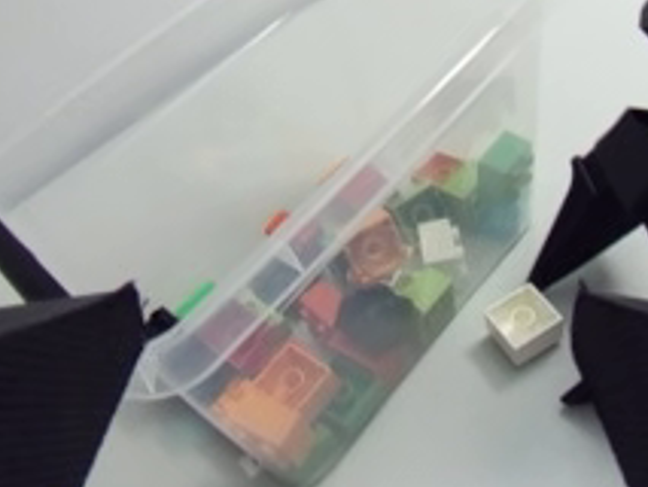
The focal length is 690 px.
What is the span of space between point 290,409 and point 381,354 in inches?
2.56

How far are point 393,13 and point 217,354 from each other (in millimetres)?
275

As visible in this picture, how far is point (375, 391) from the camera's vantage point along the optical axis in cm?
35.7

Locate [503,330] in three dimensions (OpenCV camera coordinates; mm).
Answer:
(95, 48, 359)

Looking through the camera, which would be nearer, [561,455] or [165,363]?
[165,363]

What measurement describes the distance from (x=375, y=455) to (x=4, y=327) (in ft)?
1.023

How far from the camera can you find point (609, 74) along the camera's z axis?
19.71 inches

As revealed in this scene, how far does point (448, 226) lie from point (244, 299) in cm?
14.6

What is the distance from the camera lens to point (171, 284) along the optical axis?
0.416 metres

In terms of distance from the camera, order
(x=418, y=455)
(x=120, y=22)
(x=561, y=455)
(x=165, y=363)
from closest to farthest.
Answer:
(x=165, y=363) → (x=561, y=455) → (x=418, y=455) → (x=120, y=22)

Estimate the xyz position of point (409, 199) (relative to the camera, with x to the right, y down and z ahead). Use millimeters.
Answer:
(36, -19, 294)

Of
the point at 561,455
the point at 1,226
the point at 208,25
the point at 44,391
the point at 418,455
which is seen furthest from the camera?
the point at 208,25

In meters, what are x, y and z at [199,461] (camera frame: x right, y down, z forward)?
(-0.072, 0.128, 0.385)

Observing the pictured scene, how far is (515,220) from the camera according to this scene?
1.340 feet

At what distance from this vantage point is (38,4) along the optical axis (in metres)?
0.545

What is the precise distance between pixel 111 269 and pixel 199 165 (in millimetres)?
81

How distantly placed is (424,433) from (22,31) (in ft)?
1.533

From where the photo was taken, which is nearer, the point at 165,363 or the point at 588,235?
the point at 165,363

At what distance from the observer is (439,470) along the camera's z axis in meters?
0.342

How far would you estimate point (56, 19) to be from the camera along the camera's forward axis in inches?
22.14

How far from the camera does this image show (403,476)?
346 mm

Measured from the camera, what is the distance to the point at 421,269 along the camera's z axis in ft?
1.103

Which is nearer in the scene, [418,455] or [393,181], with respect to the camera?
[393,181]
